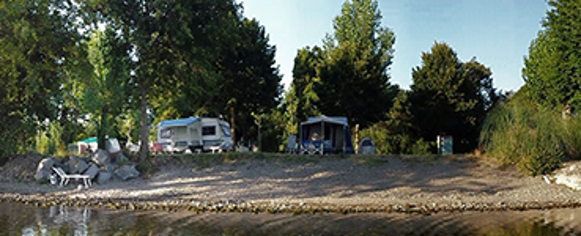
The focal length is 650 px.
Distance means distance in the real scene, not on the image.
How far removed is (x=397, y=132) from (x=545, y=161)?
21.5m

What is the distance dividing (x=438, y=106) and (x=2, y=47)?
2976cm

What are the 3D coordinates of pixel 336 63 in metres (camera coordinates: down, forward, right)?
(-4.06, 48.85, 3.41)

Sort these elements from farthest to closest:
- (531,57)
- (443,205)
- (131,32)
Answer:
(531,57)
(131,32)
(443,205)

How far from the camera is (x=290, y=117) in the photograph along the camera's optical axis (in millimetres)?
57366

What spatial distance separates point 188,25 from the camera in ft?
93.2

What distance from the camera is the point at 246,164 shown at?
97.5 feet

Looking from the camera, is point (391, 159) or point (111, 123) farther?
point (111, 123)

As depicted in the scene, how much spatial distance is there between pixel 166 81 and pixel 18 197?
346 inches

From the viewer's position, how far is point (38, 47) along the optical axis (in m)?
30.3

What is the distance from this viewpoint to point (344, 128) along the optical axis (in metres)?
43.4

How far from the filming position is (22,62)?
29462 millimetres

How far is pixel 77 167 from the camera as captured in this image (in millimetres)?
29094

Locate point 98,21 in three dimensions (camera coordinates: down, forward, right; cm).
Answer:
(-413, 2767, -821)

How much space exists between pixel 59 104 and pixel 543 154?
2466 cm

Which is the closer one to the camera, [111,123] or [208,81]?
[208,81]

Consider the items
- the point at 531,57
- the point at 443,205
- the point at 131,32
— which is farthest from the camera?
the point at 531,57

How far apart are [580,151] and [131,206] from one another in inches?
898

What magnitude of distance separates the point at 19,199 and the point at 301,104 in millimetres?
30408

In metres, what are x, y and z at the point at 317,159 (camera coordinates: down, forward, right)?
(1.99, 30.76, 1.26)

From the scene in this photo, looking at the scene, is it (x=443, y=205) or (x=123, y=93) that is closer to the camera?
(x=443, y=205)

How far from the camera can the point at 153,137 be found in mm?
67919

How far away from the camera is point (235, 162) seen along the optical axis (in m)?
30.1
